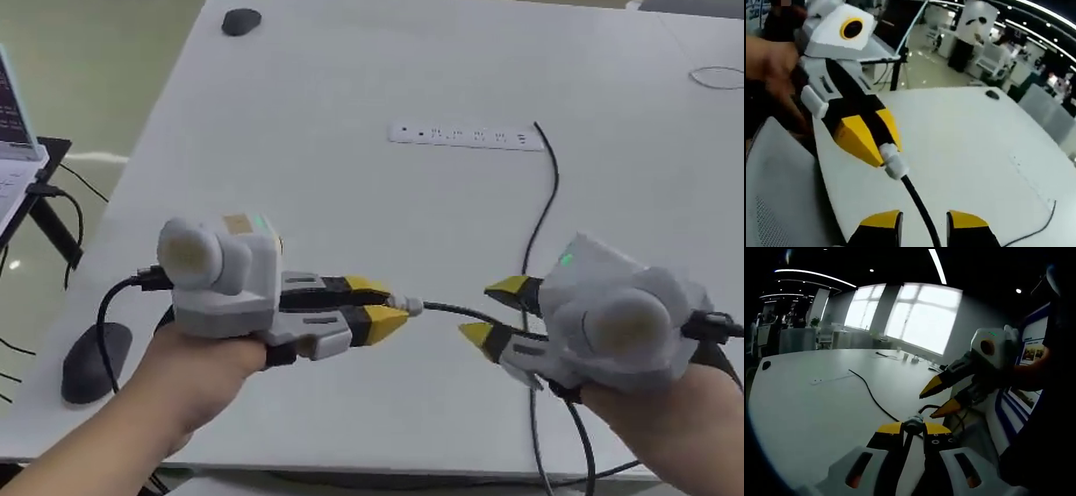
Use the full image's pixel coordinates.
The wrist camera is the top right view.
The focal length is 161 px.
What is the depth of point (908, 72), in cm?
273.4
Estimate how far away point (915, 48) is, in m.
4.090
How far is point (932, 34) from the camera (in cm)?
415.8
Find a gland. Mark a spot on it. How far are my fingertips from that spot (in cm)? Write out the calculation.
Where the fingertips would meet: pixel (923, 208), depth ≈ 12.5 cm
Gland: pixel (896, 164), depth ≈ 13.2 cm
Forward = object depth - fingertip depth = 13.2 - 12.5 = 0.7 cm
Right of the fingertips ≈ -2.3 cm
Down from the fingertips ≈ -3.7 cm
Straight-line distance = √(forward² + right² + down²) = √(0.7² + (-2.3)² + (-3.7)²) = 4.4 cm
